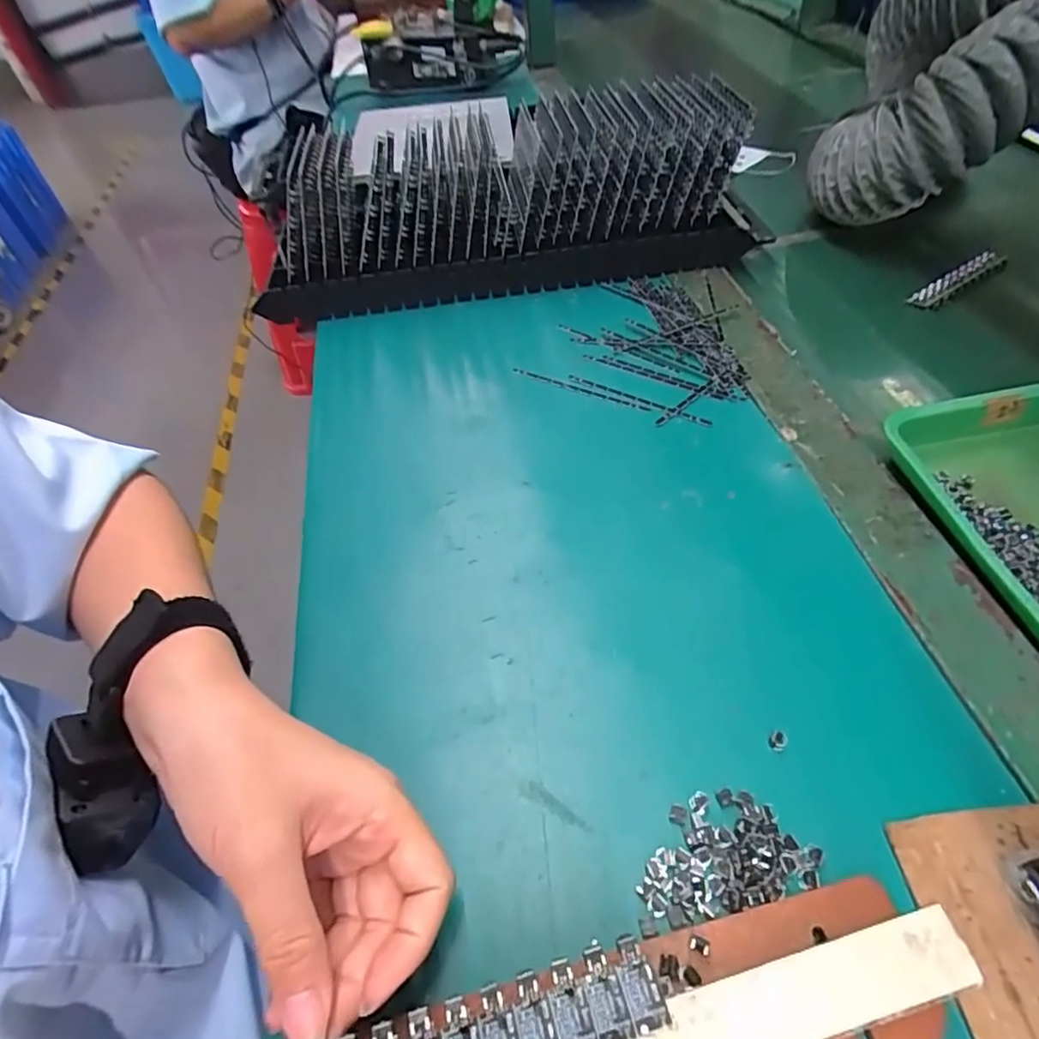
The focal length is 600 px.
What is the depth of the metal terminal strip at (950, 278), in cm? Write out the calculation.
Endpoints: (914, 307), (999, 255)
Physical size ≈ 8.0 cm
Size in the image = sqrt((999 - 914)^2 + (307 - 255)^2) = 100 px
Depth = focal length * physical size / size in the image = 600 * 8.0 / 100 = 48.0 cm
